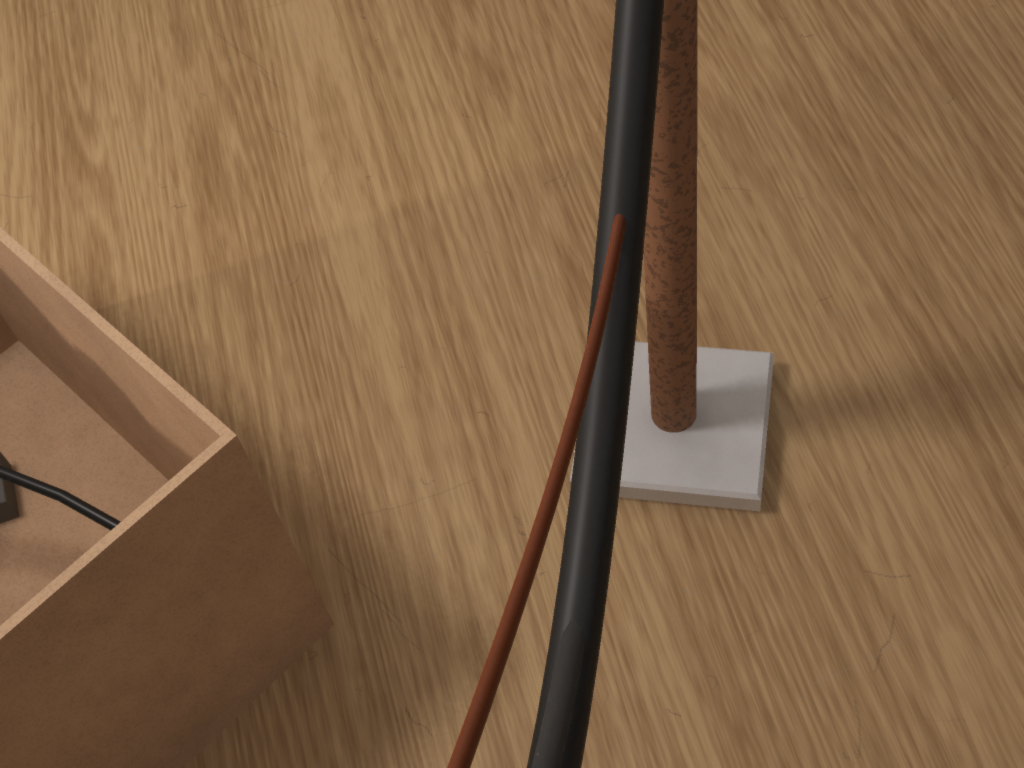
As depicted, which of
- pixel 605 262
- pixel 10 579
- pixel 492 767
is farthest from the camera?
pixel 10 579

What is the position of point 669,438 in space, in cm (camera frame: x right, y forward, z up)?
(7.6, 67.9, -2.6)

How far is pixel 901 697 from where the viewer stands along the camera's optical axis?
0.612 m

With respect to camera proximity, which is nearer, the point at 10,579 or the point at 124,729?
the point at 124,729

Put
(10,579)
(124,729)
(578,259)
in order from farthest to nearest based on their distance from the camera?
1. (578,259)
2. (10,579)
3. (124,729)

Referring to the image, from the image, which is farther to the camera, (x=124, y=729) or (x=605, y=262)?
(x=124, y=729)

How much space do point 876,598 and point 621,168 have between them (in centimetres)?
31.6

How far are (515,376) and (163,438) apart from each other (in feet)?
0.615

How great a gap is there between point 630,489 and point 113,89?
1.427 feet

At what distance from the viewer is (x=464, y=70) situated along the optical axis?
2.799ft

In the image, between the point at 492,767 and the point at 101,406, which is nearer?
the point at 492,767

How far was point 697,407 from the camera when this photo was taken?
0.687 metres

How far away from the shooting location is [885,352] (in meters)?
0.710

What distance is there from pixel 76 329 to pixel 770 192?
1.248ft

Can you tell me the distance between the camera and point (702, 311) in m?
0.736

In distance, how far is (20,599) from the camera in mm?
682

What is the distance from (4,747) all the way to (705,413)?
1.136ft

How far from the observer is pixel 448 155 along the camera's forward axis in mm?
816

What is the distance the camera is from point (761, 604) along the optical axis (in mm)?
643

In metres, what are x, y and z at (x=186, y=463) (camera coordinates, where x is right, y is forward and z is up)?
(-0.145, 0.627, -0.035)

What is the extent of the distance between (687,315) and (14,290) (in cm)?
30.9

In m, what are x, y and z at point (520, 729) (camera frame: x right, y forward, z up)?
(0.004, 0.623, -0.152)

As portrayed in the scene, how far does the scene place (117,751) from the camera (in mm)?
581
